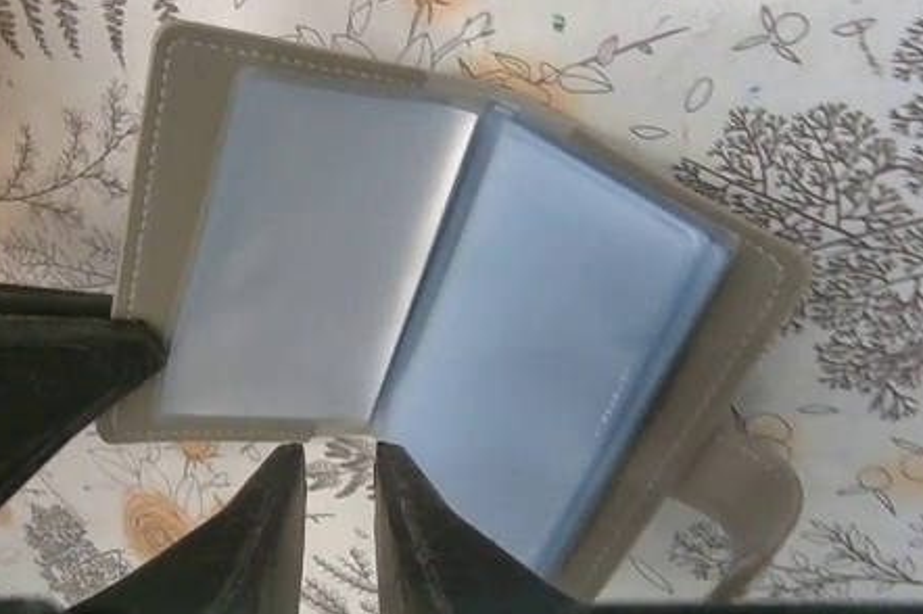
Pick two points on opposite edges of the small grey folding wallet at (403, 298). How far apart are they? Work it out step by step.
Actual size ≈ 13.0 cm
Endpoints: (133, 208), (727, 406)
Size in pixels = √((727 − 133)² + (406 − 208)²) = 626 px
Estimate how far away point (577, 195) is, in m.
0.166
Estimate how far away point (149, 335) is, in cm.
18.8
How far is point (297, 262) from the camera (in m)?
0.190
